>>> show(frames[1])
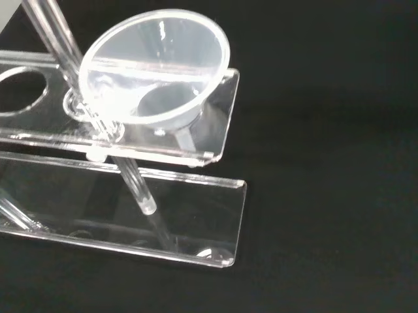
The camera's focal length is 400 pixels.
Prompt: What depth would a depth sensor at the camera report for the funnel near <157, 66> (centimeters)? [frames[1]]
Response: 27.5

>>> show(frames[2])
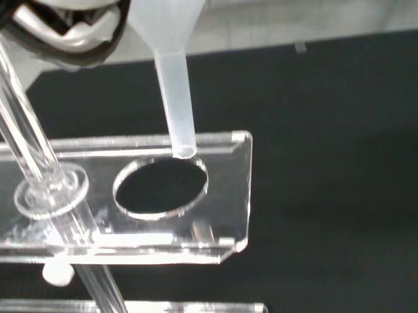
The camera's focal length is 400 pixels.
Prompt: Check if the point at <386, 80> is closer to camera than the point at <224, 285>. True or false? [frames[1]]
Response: false

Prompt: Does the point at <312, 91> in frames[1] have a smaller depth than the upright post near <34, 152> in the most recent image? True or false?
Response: false

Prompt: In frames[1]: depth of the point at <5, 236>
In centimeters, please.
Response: 42.8

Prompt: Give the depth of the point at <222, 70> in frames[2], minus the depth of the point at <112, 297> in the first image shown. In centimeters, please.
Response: 29.7

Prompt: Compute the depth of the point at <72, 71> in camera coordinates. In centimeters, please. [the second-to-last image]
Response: 25.3

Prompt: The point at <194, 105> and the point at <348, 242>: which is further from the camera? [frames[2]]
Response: point at <194, 105>

